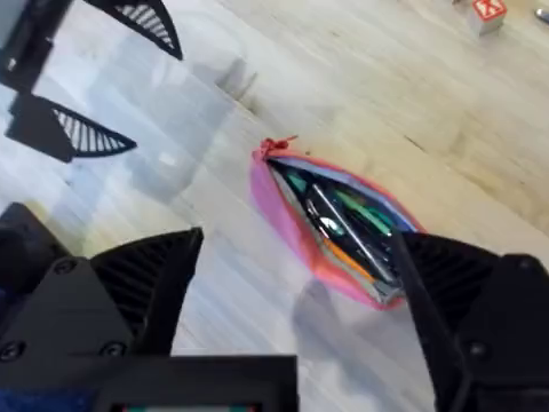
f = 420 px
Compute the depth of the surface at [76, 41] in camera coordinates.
About 0.614 meters.
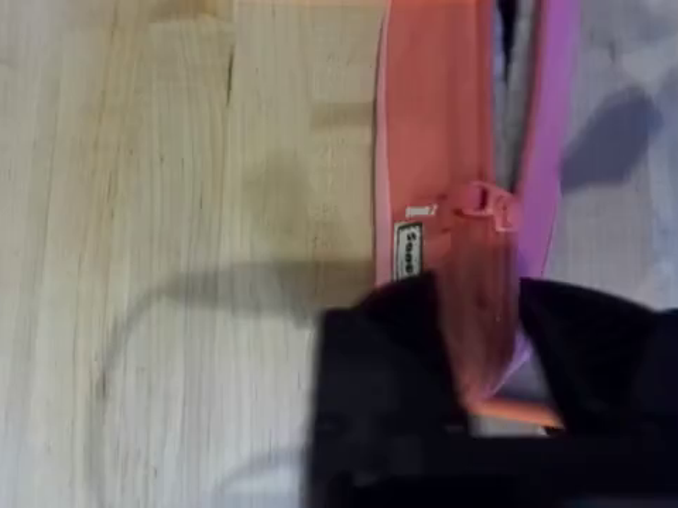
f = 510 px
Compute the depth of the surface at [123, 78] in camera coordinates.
About 0.290 meters.
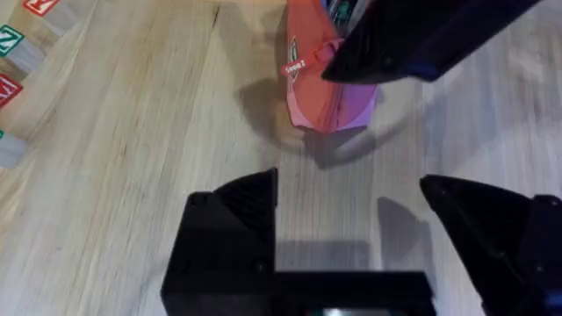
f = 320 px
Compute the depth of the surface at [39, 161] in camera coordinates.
About 0.306 meters.
